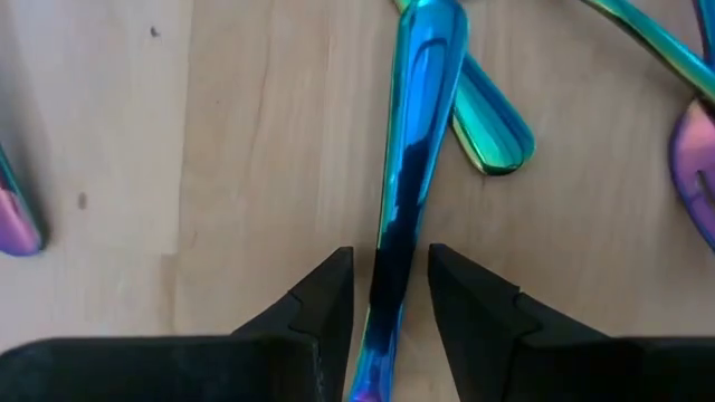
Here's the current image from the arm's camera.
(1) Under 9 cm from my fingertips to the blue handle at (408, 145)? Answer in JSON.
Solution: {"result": true}
